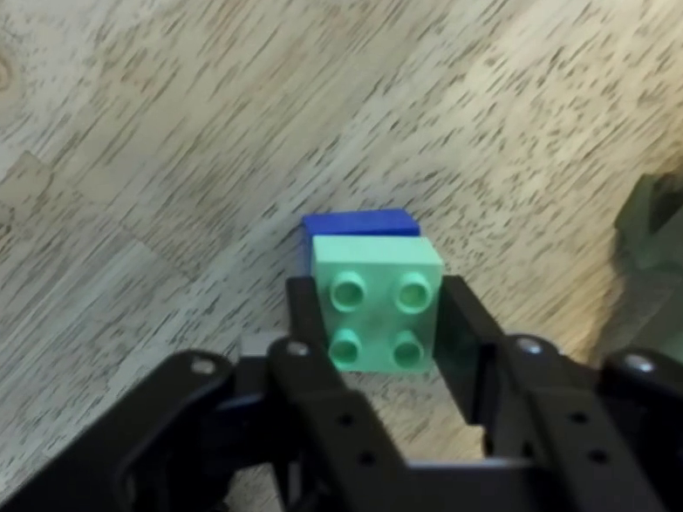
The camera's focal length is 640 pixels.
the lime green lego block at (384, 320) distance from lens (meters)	0.165
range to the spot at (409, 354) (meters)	0.168
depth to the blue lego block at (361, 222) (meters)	0.186
